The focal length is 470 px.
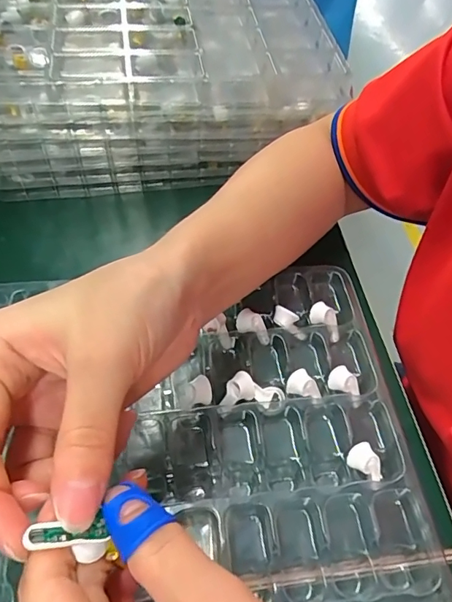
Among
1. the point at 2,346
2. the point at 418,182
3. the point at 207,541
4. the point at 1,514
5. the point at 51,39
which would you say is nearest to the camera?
the point at 1,514

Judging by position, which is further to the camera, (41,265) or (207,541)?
(41,265)

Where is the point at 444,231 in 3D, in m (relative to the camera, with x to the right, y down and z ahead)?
(0.128, -0.041, 0.272)

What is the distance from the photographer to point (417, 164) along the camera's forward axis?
0.904 feet

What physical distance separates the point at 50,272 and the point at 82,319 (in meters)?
0.211

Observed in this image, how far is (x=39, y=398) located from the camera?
0.620 feet

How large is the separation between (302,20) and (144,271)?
372mm

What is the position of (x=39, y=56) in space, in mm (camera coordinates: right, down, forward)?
(-154, -202, 390)

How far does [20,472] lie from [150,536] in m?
0.070

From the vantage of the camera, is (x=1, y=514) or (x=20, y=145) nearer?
(x=1, y=514)

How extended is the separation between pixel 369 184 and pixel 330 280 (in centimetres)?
6.7

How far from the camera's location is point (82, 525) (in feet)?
0.469

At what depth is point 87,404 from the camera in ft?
0.507

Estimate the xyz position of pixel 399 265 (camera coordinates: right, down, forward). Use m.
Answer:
(0.302, -0.062, 0.811)

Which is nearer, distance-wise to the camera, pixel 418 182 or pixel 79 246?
pixel 418 182

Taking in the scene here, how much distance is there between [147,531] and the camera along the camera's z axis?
14.0cm

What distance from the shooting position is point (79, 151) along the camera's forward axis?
1.258 ft

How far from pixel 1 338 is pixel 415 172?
24.0cm

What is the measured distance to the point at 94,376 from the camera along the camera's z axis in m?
0.157

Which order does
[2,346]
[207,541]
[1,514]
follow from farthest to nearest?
1. [207,541]
2. [2,346]
3. [1,514]

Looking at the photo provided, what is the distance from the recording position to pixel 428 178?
27.7cm

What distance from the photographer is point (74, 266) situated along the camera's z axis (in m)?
0.366

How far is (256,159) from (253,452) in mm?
187
